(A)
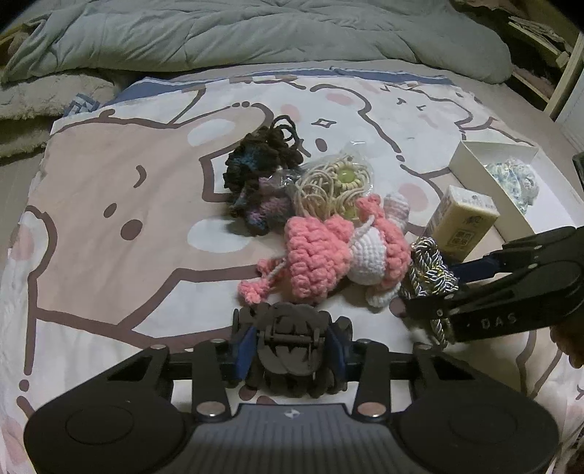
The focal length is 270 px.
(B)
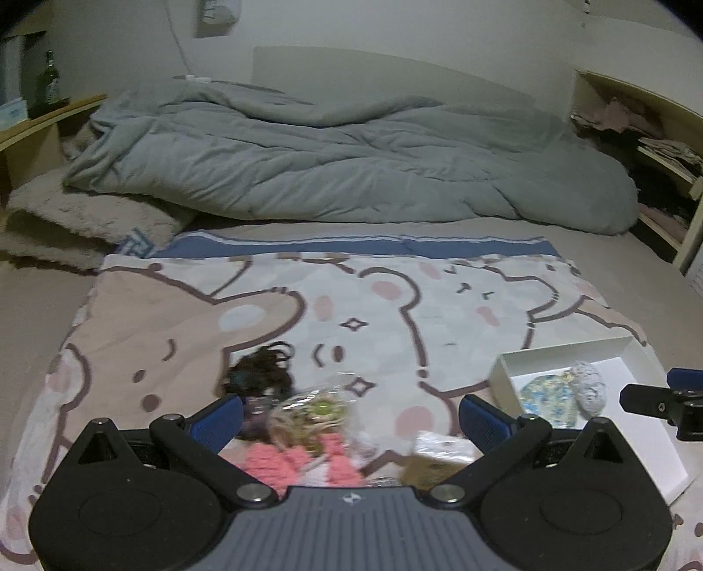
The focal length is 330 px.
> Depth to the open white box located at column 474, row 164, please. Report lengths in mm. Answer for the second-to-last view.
286 mm
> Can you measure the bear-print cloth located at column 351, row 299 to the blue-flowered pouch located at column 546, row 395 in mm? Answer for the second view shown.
302 mm
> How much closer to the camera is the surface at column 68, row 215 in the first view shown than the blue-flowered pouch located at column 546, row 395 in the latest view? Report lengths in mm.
114 mm
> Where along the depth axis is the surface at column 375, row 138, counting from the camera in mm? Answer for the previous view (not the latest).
339 mm
